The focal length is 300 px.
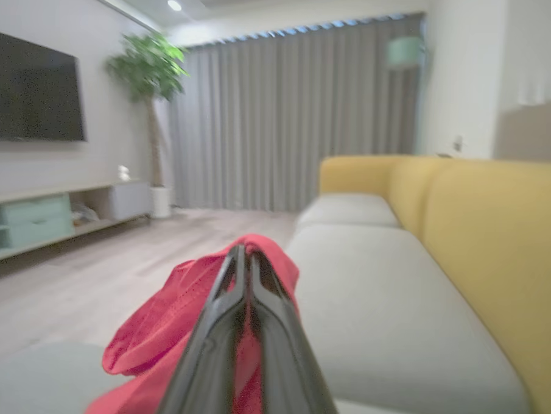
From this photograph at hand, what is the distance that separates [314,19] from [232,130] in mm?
1493

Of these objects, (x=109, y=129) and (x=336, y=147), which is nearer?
(x=109, y=129)

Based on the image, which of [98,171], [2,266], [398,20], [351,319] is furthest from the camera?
[398,20]

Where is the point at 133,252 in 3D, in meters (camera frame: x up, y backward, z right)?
(-0.355, -2.261, -1.124)

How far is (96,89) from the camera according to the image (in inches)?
111.17

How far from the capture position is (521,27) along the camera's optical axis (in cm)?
146.6

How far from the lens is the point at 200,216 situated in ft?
11.644

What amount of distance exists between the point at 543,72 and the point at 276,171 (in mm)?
2683

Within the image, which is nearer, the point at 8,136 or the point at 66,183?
the point at 8,136

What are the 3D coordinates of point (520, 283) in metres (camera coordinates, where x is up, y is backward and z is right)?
(-0.155, -0.632, 0.492)

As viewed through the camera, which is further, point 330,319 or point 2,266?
point 2,266

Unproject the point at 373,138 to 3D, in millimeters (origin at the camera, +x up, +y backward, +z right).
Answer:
(751, -3542, 1081)

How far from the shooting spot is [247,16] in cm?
357.3

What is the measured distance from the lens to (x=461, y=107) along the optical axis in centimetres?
204.5

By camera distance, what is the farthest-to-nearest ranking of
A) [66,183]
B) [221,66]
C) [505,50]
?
[221,66], [66,183], [505,50]

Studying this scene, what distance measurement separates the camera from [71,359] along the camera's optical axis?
19.40 inches

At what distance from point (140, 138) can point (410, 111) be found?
2987 mm

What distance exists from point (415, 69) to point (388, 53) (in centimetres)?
62.5

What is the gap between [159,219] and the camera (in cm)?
342.2

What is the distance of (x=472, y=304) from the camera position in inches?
32.90

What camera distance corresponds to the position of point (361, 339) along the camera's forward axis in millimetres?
598

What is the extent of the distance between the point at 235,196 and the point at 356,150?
1583 mm

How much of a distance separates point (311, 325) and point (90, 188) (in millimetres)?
2691
